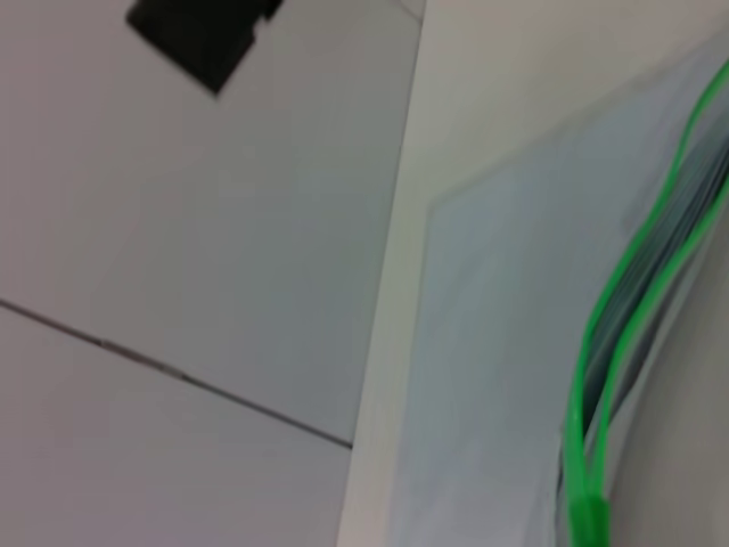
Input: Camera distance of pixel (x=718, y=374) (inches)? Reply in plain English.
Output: Pixel (x=718, y=374) has a depth from the camera of 10.2 inches.
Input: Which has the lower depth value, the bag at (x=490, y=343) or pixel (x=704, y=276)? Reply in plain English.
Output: Weighing the bag at (x=490, y=343) against pixel (x=704, y=276) for camera distance, the nearer is pixel (x=704, y=276).
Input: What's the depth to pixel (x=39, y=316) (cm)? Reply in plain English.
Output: Pixel (x=39, y=316) sits 35.3 centimetres from the camera.
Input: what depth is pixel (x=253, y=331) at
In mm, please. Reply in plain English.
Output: Along the camera's viewing axis, pixel (x=253, y=331) is 430 millimetres out.
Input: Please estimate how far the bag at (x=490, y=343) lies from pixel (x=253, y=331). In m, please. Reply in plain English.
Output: Straight-line distance, the bag at (x=490, y=343) to pixel (x=253, y=331): 0.146 metres.
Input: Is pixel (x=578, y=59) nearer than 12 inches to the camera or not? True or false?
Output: False
